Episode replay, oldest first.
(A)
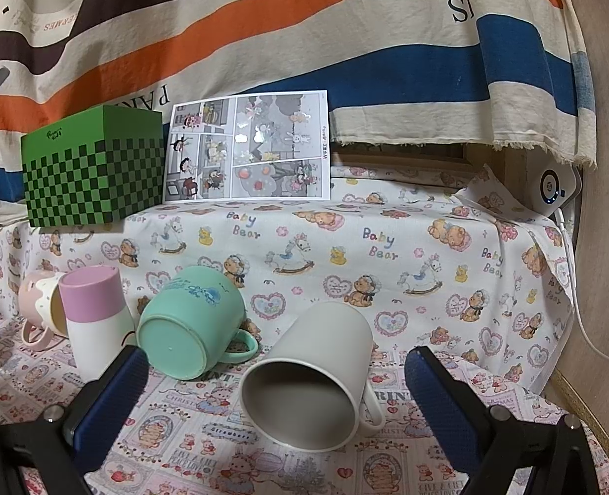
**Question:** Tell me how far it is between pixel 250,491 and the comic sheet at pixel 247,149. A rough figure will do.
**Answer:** 37 centimetres.

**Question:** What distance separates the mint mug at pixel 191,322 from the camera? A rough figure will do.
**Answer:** 23 centimetres.

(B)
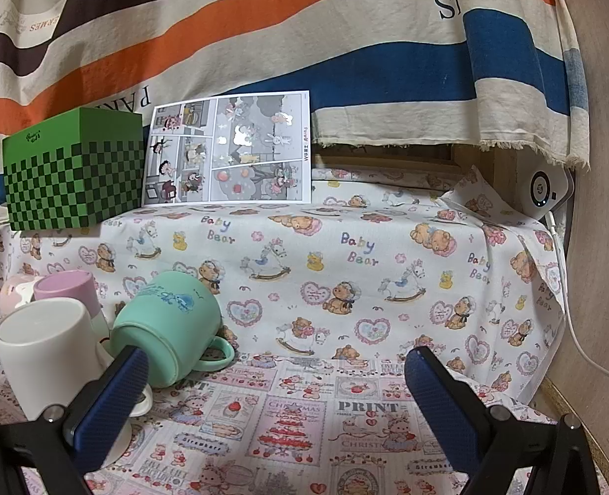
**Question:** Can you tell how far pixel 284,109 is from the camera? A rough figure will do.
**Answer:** 38 centimetres.

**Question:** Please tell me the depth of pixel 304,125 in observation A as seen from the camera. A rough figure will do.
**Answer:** 39 centimetres.

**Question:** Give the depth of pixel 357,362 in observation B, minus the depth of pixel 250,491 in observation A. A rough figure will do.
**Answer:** 16 centimetres.

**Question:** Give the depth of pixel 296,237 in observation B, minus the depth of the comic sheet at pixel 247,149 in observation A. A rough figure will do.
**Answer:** -11 centimetres.

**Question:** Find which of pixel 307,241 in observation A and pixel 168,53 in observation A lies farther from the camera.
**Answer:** Pixel 168,53 in observation A.

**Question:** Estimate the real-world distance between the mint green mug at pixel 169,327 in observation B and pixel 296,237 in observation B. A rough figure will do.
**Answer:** 14 centimetres.

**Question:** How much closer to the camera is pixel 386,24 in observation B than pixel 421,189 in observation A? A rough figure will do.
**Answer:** 12 centimetres.

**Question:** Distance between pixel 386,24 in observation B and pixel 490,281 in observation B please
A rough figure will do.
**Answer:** 28 centimetres.

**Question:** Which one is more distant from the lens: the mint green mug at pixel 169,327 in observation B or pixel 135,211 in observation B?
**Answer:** Pixel 135,211 in observation B.

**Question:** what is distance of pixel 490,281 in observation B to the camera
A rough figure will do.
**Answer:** 26 centimetres.

